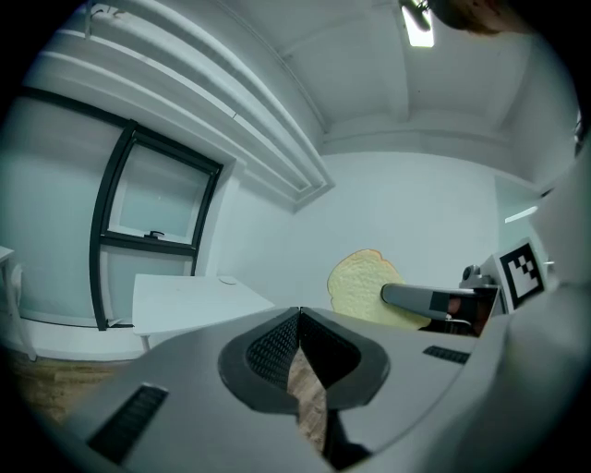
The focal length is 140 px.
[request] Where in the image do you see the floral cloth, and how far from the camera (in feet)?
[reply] I don't see the floral cloth anywhere in the frame.
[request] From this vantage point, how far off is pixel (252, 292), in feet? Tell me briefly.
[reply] Its depth is about 3.4 ft.
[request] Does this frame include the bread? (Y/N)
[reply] Y
